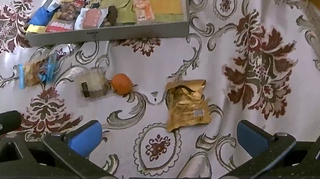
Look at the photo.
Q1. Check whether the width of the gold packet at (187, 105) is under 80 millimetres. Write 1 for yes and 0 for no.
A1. 1

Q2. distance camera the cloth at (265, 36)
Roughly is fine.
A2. 305 millimetres

